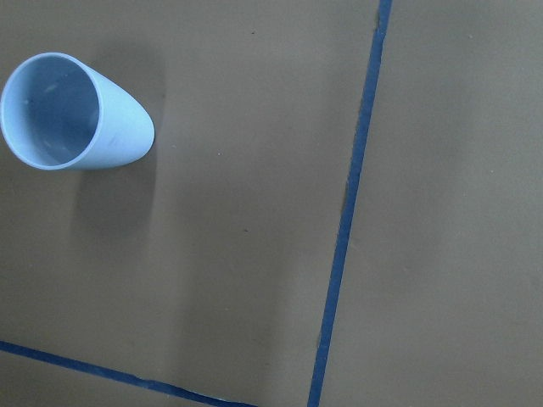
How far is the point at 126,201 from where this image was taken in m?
0.37

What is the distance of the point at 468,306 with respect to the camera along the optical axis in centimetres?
33.0

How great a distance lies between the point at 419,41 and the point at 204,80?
7.39 inches

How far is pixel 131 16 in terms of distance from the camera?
0.36 m

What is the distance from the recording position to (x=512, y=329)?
32.6cm

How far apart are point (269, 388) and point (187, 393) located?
0.08 meters

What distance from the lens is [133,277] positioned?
1.219ft

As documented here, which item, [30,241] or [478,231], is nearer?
[478,231]

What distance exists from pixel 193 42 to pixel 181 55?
0.052 ft

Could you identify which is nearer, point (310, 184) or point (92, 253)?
point (310, 184)

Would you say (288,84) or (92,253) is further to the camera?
(92,253)

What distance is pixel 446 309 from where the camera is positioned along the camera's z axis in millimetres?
333

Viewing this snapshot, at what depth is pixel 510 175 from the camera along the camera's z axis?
32.2 centimetres

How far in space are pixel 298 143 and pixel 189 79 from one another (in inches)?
4.56

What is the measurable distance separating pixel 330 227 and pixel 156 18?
248 mm

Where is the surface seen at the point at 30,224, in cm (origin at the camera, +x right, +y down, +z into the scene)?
(-23.7, 2.2, 38.5)

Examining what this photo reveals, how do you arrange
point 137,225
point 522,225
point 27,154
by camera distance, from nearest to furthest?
point 27,154, point 522,225, point 137,225

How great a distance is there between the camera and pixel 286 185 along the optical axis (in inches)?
13.71

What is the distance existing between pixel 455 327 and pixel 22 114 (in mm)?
380

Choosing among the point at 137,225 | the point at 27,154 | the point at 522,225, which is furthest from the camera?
the point at 137,225

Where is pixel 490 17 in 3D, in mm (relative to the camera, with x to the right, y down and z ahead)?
(179, -151, 320)

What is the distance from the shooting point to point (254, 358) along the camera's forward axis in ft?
1.17

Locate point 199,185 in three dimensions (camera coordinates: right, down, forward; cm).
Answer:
(-6.7, -1.6, 36.0)
